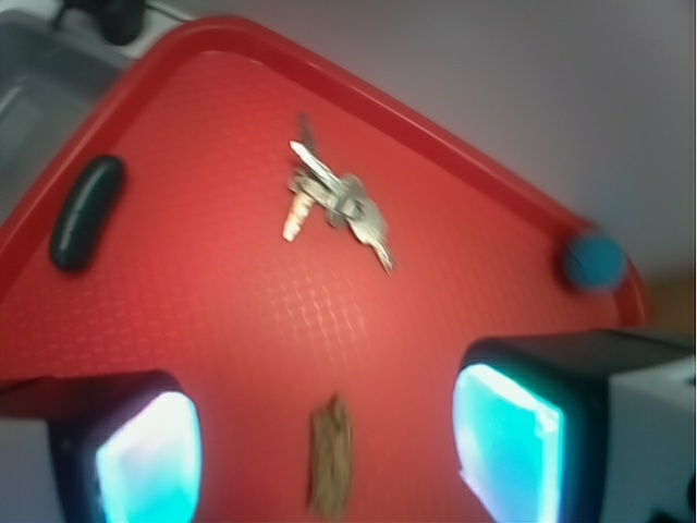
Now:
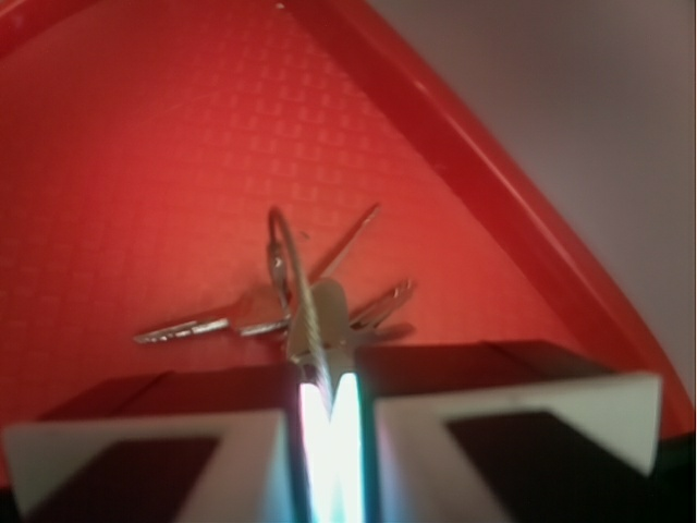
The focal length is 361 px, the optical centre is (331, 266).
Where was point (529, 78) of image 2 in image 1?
[403, 67]
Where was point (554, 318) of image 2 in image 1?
[459, 180]
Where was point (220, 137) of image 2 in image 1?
[263, 147]
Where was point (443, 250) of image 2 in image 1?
[391, 165]
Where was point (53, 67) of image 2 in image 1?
[161, 138]
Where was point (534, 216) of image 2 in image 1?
[429, 132]
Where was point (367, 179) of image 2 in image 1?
[341, 143]
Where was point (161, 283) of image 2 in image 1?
[269, 224]
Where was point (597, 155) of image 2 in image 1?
[447, 93]
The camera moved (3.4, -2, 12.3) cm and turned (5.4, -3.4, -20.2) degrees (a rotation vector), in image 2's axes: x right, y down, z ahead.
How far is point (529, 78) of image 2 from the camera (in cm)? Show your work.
Match in image 1: (403, 67)
Lens distortion: too large to triangulate
Estimated depth: about 11.3 cm
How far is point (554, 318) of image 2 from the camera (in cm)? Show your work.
Match in image 1: (459, 180)
Lens distortion: too large to triangulate
Estimated depth: about 13.8 cm
